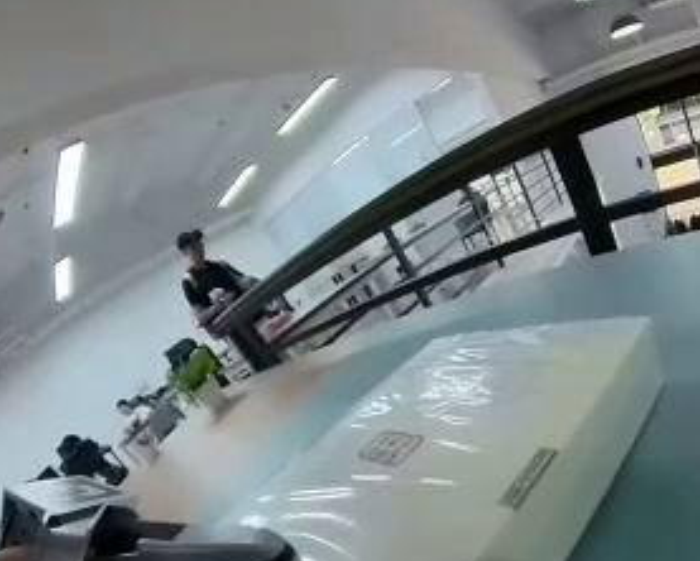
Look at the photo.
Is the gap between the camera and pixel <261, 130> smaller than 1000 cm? yes
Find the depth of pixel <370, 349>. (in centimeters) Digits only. 78.5
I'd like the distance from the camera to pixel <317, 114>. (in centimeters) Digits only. 554.5
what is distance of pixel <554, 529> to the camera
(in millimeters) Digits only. 128
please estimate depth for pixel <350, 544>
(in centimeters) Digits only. 15.3
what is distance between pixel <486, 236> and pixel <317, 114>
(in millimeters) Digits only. 3068
